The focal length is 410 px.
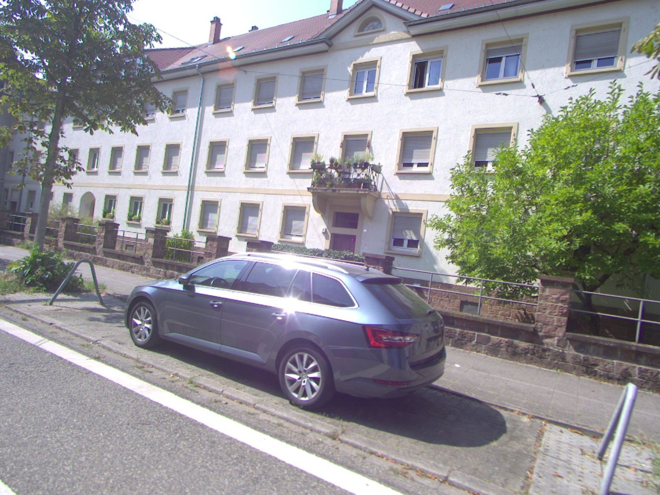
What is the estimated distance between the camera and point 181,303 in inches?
203

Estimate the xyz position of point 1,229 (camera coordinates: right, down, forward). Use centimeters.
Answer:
(-1586, -81, 1991)

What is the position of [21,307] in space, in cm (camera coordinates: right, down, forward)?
(-550, 104, 732)

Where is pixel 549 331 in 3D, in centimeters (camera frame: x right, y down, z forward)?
(393, 145, 719)

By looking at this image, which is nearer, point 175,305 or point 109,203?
point 175,305

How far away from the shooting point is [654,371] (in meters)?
6.34

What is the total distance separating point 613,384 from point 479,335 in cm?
221

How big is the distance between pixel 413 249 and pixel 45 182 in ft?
37.1

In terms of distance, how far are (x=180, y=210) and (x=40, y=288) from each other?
552 inches

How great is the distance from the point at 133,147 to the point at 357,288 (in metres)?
24.9

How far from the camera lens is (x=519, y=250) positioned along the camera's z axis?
31.7 feet

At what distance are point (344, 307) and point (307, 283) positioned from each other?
1.90 feet

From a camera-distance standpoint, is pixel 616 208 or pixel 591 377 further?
pixel 616 208

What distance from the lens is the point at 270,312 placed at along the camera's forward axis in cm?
449

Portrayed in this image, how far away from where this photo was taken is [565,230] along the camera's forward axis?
28.4 ft

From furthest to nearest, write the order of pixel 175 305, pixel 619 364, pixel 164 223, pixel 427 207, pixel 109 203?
pixel 109 203 > pixel 164 223 > pixel 427 207 > pixel 619 364 > pixel 175 305

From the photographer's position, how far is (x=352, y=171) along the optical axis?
16.9 m

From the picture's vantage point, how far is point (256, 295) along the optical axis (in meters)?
4.68

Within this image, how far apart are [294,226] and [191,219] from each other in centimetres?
672

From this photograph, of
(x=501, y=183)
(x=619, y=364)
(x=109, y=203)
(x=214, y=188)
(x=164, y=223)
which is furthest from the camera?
(x=109, y=203)

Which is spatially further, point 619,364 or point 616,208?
point 616,208

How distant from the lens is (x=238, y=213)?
1985 centimetres

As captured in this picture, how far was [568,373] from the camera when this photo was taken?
22.7ft
